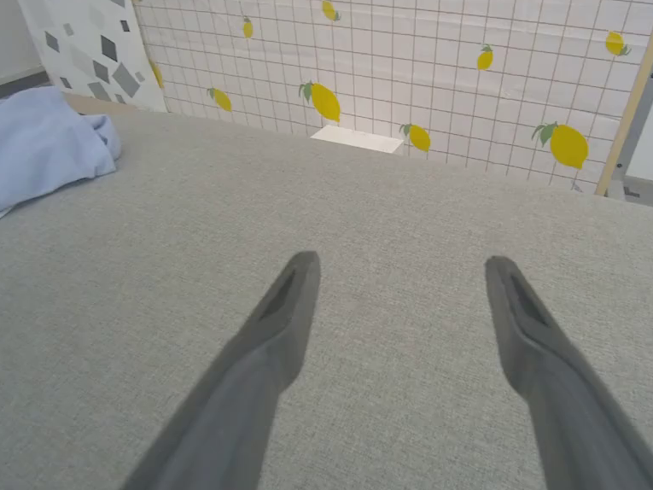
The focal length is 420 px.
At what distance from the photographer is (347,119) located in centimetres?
105.5

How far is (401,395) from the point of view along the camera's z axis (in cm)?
24.1

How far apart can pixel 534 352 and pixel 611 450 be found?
0.02 meters

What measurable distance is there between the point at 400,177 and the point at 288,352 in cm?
37.3

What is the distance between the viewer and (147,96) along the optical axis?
1.37m

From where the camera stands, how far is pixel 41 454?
0.820 ft

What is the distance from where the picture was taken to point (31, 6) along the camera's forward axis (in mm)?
1378

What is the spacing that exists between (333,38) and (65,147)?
0.68 meters

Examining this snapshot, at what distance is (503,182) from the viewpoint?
429mm

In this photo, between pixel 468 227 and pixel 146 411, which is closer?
pixel 146 411

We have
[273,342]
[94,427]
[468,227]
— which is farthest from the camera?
[468,227]

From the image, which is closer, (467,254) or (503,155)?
(467,254)

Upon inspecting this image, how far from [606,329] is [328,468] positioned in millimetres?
197

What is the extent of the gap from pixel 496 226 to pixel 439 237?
5.7 centimetres

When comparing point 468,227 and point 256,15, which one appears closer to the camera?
point 468,227

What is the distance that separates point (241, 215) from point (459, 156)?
2.356ft

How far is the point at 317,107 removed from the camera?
3.538ft

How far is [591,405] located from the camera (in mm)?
63

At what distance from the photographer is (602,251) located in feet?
1.05

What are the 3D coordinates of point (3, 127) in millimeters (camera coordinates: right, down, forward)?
(-317, -117, 449)

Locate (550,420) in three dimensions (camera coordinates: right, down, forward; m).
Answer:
(0.038, 0.030, 0.067)

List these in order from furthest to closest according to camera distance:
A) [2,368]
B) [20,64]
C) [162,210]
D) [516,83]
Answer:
1. [20,64]
2. [516,83]
3. [162,210]
4. [2,368]

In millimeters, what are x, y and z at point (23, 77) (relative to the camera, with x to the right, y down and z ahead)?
(-1250, -699, 1862)
